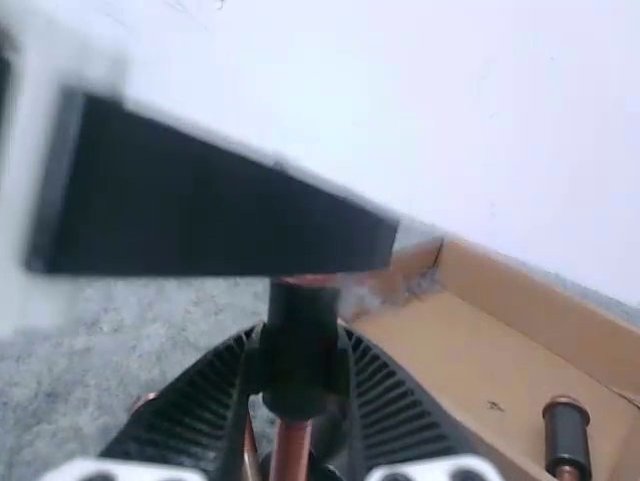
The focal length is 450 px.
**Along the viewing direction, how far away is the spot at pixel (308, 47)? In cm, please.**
Roughly 54.6 cm from the viewpoint.

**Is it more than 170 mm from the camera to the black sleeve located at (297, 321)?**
No

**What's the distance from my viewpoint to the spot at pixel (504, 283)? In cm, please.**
It's 33.0 cm away.

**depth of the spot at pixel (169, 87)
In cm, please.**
The camera is 68.9 cm from the spot at pixel (169, 87).

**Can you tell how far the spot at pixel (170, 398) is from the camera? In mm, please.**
91 mm or so.

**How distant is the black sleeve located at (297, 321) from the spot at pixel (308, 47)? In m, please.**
About 0.497 m apart.

